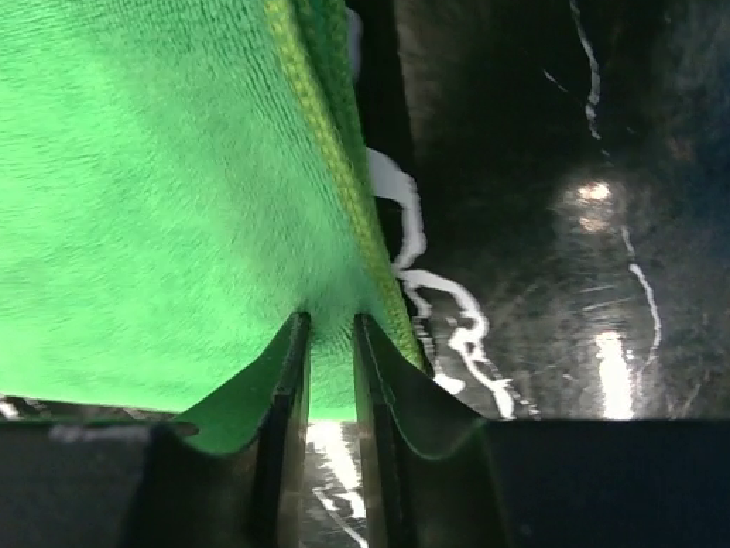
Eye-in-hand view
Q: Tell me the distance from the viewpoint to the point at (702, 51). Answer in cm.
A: Around 10.2 centimeters.
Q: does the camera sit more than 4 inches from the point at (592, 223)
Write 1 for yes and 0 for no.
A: 1
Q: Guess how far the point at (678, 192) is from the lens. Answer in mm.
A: Its depth is about 118 millimeters.
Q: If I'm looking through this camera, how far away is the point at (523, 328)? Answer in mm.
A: 148 millimeters, roughly.
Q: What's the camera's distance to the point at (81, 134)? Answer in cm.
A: The depth is 13.3 centimeters.
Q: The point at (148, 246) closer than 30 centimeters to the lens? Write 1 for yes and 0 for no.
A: 1
